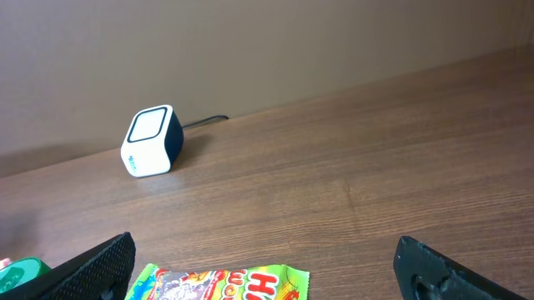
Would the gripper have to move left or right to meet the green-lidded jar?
left
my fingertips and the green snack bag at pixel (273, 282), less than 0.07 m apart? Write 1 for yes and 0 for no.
0
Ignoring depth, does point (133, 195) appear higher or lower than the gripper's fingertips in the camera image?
higher
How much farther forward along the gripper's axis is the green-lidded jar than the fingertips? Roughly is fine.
0.10 m
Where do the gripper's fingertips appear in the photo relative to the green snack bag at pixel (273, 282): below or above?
above
